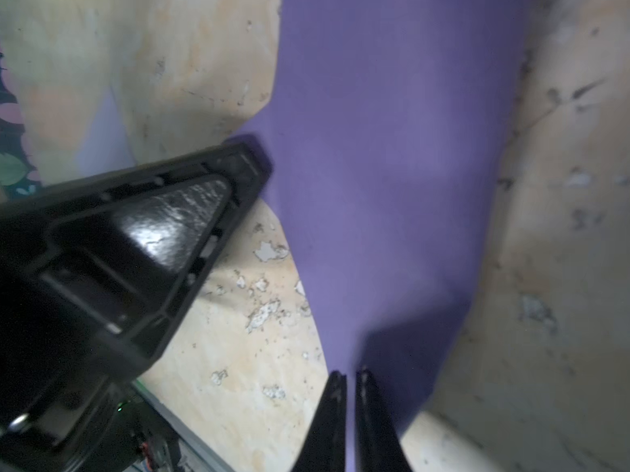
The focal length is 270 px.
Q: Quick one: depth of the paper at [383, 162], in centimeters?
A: 7.6
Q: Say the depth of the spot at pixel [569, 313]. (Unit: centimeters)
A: 5.9
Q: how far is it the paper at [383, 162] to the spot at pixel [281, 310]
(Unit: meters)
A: 0.085
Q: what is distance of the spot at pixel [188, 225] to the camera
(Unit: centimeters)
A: 10.5
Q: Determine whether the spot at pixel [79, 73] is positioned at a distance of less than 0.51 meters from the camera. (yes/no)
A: Yes.
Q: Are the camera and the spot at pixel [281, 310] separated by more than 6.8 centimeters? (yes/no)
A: Yes.
